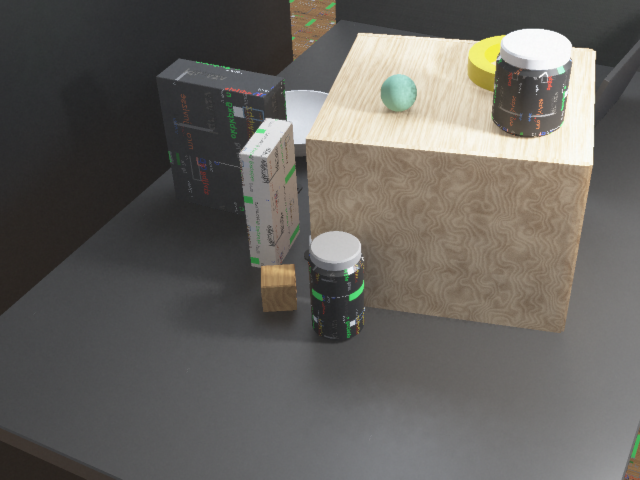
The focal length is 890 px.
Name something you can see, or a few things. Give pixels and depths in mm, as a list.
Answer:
- cube (278,288): 1114 mm

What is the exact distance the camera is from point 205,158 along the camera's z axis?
4.172 feet

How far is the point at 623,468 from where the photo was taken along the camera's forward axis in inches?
36.42

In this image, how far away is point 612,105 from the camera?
4.925 ft

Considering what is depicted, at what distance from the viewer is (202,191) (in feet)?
4.308

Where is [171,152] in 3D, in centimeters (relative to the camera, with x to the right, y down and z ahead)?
(-21.5, -12.7, 129.4)

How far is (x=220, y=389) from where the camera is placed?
103.6 cm

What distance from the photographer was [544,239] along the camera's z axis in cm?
101.0

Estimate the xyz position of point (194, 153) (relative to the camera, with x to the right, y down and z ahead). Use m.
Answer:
(-0.179, -0.123, 1.275)

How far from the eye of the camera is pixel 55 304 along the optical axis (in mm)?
1167

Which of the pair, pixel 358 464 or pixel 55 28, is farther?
pixel 55 28

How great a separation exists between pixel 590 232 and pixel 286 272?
435 mm

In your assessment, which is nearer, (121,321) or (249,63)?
(121,321)

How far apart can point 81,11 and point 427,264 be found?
665mm

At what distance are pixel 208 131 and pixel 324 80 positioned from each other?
44.7 centimetres

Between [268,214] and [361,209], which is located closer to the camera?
[361,209]

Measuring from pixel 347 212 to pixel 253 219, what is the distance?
158mm

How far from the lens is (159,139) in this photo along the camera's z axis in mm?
1599
